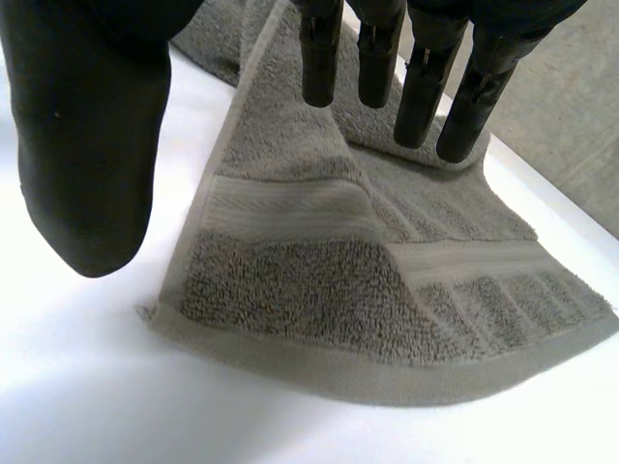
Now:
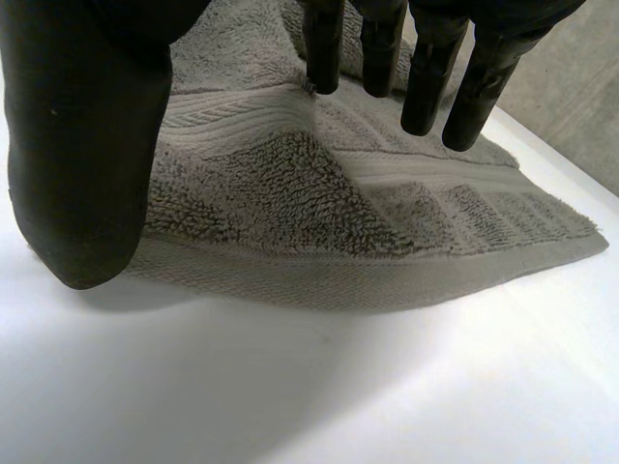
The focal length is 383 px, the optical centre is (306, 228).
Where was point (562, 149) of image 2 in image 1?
[573, 195]
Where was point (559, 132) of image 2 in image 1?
[570, 179]
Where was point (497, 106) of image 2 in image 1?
[510, 148]
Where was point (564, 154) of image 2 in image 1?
[574, 200]
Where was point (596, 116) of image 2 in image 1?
[607, 167]
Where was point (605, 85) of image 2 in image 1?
[617, 138]
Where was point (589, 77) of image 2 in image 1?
[601, 129]
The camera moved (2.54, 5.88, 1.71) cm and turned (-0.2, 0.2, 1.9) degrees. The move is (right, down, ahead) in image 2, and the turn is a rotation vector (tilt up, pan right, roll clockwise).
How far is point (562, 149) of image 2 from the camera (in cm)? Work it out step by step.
Same point in image 1: (573, 195)
Lens distortion: small
With the camera's turn undone = (573, 195) rotated by (0.2, -0.2, -1.9) degrees = (570, 185)
Shift in y = 185 - 149 = 36 px
Pixels from centre = 185 - 228 = -43 px
Depth = (focal length × move down - pixels from centre × move ahead) / shift = (383 × 5.88 - (-43) × 1.71) / 36 = (2252.04 - (-73.53)) / 36 = 2325.57 / 36 = 64.6 cm
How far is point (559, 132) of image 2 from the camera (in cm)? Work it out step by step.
Same point in image 1: (570, 179)
Lens distortion: small
With the camera's turn undone = (570, 179) rotated by (0.2, -0.2, -1.9) degrees = (566, 169)
Shift in y = 169 - 132 = 37 px
Pixels from centre = 169 - 228 = -59 px
Depth = (focal length × move down - pixels from centre × move ahead) / shift = (383 × 5.88 - (-59) × 1.71) / 37 = (2252.04 - (-100.89)) / 37 = 2352.93 / 37 = 63.6 cm
